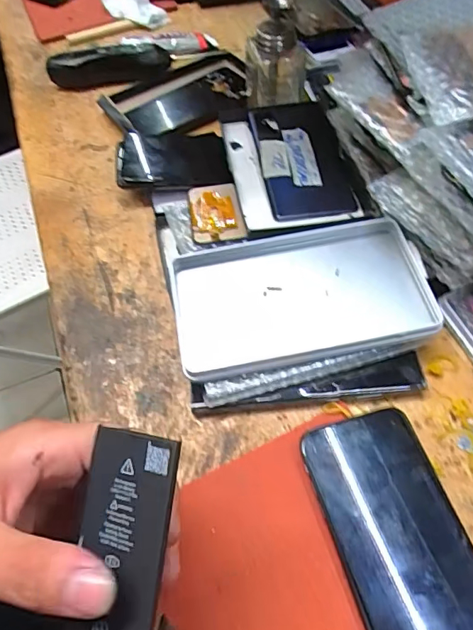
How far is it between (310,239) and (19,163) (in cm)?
73.4

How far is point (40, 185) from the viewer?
0.477 m

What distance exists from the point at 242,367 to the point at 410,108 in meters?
0.214

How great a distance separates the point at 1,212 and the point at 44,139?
0.398 m

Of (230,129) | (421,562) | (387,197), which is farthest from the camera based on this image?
(230,129)

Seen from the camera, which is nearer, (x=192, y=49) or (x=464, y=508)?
(x=464, y=508)

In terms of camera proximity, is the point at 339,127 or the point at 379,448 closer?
the point at 379,448

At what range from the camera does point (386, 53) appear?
1.119 ft

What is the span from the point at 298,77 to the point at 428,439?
1.164 ft

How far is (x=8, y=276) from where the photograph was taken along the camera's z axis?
78.6cm

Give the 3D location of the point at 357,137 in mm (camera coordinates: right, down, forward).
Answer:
(103, -152, 403)

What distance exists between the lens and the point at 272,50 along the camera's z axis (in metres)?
0.434

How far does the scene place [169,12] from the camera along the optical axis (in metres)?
0.642

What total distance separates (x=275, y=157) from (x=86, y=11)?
15.53 inches

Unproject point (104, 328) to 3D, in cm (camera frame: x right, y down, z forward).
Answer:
(-10.6, 1.1, 38.7)

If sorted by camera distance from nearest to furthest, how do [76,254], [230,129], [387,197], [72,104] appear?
1. [387,197]
2. [76,254]
3. [230,129]
4. [72,104]

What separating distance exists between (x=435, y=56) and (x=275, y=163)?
166 millimetres

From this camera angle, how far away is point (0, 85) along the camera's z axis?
127.6cm

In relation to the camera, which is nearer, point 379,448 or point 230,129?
point 379,448

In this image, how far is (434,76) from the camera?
28.9 cm

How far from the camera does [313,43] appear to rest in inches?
21.90

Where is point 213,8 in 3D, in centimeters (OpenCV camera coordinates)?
(-3.2, -41.5, 62.7)

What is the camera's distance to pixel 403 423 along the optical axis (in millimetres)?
318
